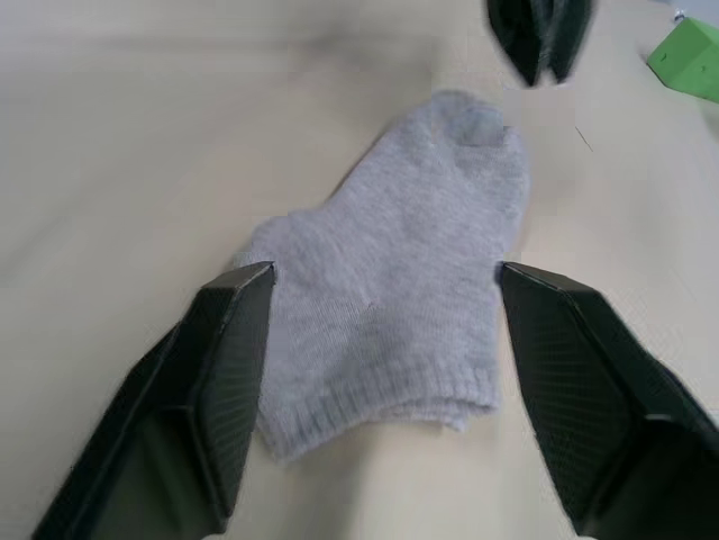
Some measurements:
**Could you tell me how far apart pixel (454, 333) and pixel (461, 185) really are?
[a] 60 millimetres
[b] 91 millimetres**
[b]

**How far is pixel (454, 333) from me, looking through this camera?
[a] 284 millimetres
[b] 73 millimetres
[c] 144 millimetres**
[c]

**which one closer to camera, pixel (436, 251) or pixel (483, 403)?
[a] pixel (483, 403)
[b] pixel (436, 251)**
[a]

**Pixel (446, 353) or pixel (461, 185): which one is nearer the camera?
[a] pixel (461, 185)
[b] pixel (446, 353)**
[b]

